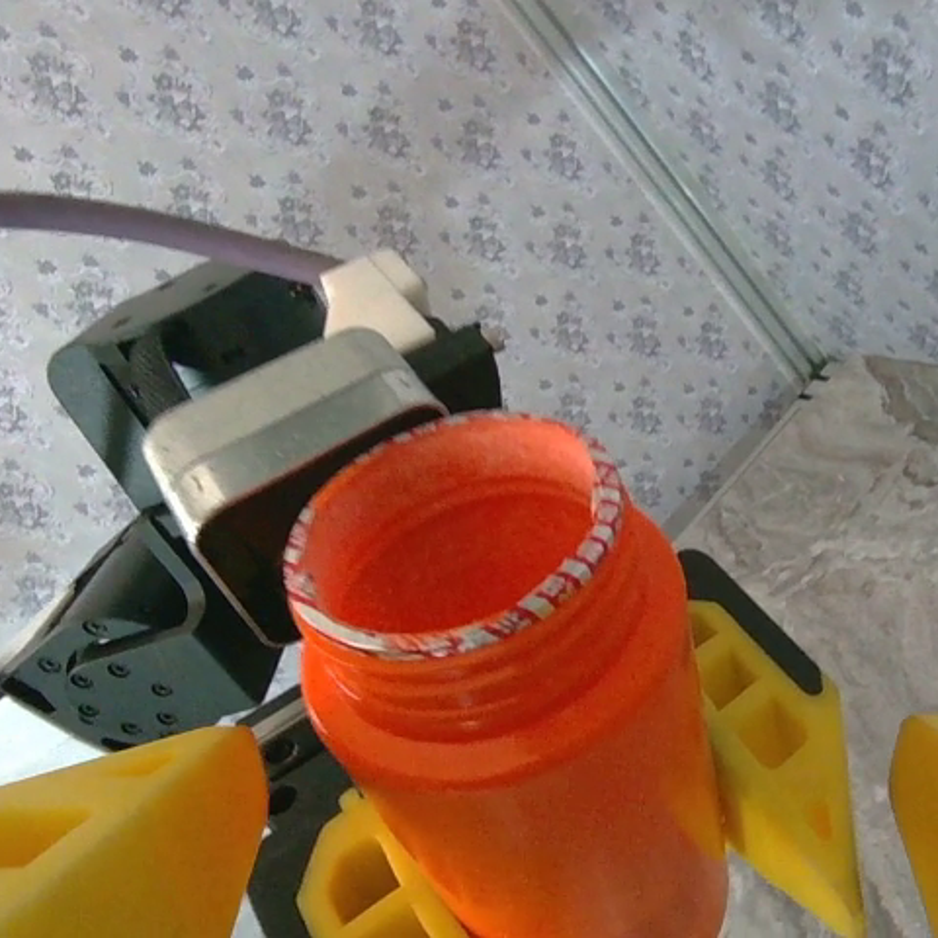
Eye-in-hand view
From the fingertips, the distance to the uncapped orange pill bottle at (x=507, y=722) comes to 24 mm.
